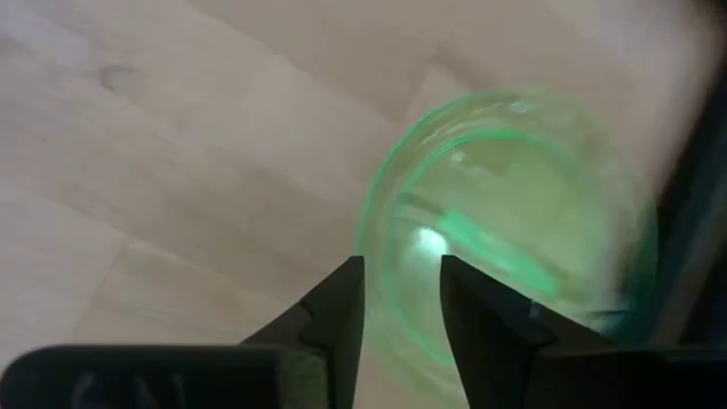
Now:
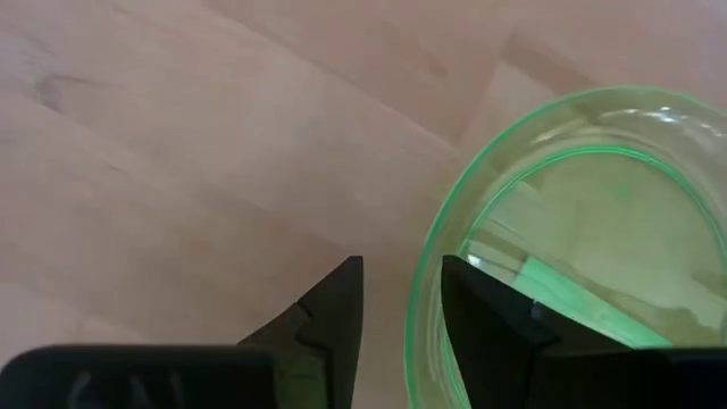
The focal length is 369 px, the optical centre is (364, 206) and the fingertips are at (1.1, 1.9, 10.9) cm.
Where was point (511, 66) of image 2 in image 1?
[437, 70]
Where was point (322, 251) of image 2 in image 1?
[303, 199]
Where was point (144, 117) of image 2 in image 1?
[176, 99]
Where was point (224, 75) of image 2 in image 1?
[233, 72]
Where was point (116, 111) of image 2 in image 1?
[155, 94]
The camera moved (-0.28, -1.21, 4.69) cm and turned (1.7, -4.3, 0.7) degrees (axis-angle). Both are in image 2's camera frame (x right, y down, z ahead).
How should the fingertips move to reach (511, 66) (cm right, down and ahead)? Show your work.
Same point in image 1: (437, 70)
Lens distortion: small
Corrected for the turn = (437, 70) rotated by (-1.7, 4.3, -0.7) degrees = (464, 79)
Shift in x = 464 − 511 = -47 px
Pixels from centre = 464 − 364 = 100 px
Depth = (focal length × move right − pixels from centre × move ahead) ÷ shift = (369 × (-0.28) − 100 × 4.69) ÷ (-47) = (-103.32 − 469) ÷ (-47) = -572.32 ÷ (-47) = 12.2 cm
Right of the camera = (x − centre x) × depth ÷ focal length = (511 − 364) × 12.2 ÷ 369 = 4.9 cm
Down from the camera = (y − centre y) × depth ÷ focal length = (66 − 206) × 12.2 ÷ 369 = -4.6 cm
Offset = (right, down, depth) − fingertips = (4.9, -4.6, 12.2) − (1.1, 1.9, 10.9) = (3.8, -6.5, 1.3) cm
Between the fingers? no
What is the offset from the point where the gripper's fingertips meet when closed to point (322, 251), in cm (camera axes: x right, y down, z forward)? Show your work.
Same point in image 1: (303, 199)
Lens distortion: small
Corrected for the turn = (303, 199) rotated by (-1.7, 4.3, -0.7) degrees = (331, 211)
Shift in y = 211 − 251 = -40 px
Pixels from centre = 211 − 206 = 5 px
Depth = (focal length × move down − pixels from centre × move ahead) ÷ shift = (369 × (-1.21) − 5 × 4.69) ÷ (-40) = (-446.49 − 23.45) ÷ (-40) = -469.94 ÷ (-40) = 11.7 cm
Right of the camera = (x − centre x) × depth ÷ focal length = (322 − 364) × 11.7 ÷ 369 = -1.3 cm
Down from the camera = (y − centre y) × depth ÷ focal length = (251 − 206) × 11.7 ÷ 369 = 1.4 cm
Offset = (right, down, depth) − fingertips = (-1.3, 1.4, 11.7) − (1.1, 1.9, 10.9) = (-2.4, -0.5, 0.8) cm
Between the fingers? maybe
